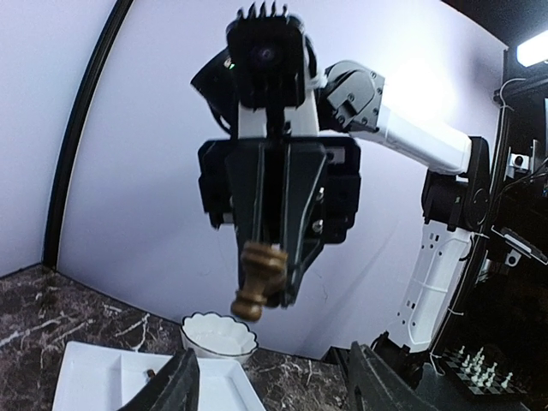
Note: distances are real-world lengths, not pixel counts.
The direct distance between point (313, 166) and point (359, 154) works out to 1.8 inches.
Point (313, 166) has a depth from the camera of 5.9 inches.
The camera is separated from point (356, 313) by 24.8 inches.
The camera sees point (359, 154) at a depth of 7.0 inches.
